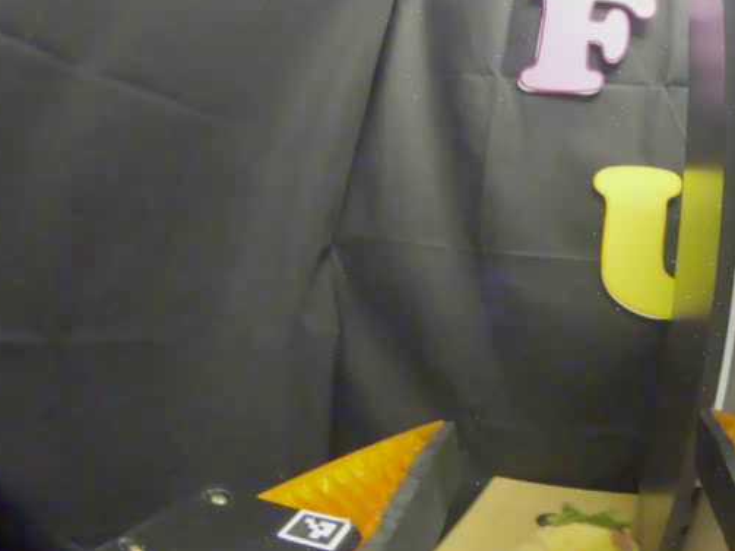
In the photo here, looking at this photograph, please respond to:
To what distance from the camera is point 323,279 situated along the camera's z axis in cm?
100.4

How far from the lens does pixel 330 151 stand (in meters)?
0.99

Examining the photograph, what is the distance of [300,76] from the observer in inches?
35.18

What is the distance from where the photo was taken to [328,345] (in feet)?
3.32

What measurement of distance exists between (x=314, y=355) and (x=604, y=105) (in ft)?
2.77

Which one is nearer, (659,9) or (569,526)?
(569,526)

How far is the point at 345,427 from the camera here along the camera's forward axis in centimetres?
100.5

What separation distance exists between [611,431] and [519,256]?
1.475ft

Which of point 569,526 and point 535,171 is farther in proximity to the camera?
point 535,171

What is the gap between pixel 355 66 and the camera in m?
1.00

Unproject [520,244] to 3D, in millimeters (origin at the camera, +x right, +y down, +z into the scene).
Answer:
(294, -66, 862)

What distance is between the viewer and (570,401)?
83.3cm

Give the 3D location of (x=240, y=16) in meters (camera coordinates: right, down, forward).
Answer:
(-0.295, -0.513, 0.754)

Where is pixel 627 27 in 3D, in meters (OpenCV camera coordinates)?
(0.528, -0.618, 0.762)

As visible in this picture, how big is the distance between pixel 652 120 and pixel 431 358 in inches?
28.08

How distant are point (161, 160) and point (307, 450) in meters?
0.69

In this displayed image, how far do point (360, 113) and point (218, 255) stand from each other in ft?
1.65

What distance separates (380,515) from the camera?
0.327ft

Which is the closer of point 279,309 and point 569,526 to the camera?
point 569,526

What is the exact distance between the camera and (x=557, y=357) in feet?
2.74

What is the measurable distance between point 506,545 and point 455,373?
1.333ft
